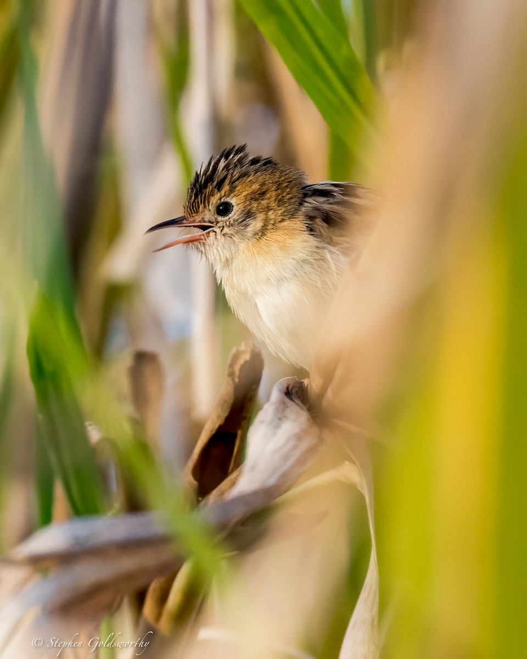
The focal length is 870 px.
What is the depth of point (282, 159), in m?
0.212
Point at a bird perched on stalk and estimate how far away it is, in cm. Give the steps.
Location: (273, 244)
Edge pixels: (222, 152), (323, 327)
Span in pixels = √((323 - 222)² + (327 - 152)²) = 202 px
True span ≈ 4.6 cm
Distance from the camera = focal length × true span / span in pixels = 870 × 4.6 / 202 = 19.8 cm
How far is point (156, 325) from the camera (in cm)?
21.6
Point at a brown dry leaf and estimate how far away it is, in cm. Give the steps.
Location: (225, 424)
Edge pixels: (198, 498), (254, 345)
Span in pixels = √((254 - 198)² + (498 - 345)²) = 163 px
True span ≈ 3.5 cm
Distance from the camera = focal length × true span / span in pixels = 870 × 3.5 / 163 = 18.7 cm
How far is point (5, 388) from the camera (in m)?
0.204
